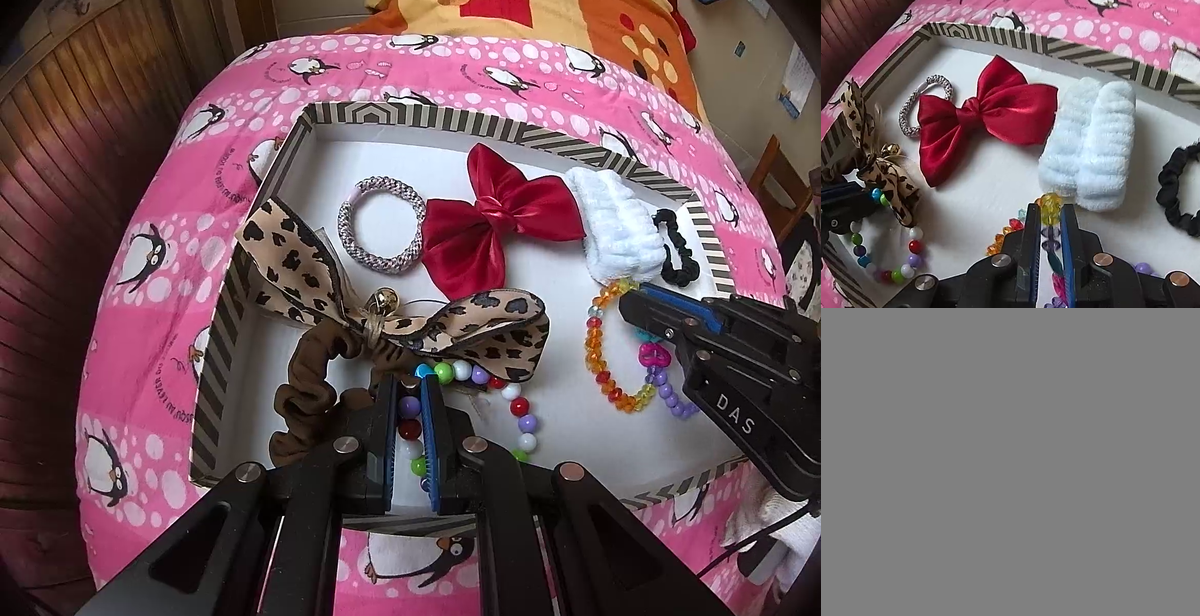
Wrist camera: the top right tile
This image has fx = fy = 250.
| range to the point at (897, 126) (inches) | 8.3 |
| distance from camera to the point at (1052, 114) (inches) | 6.0 |
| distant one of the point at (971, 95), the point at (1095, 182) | point at (971, 95) |
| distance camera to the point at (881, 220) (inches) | 6.7 |
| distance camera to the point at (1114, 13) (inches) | 7.9 |
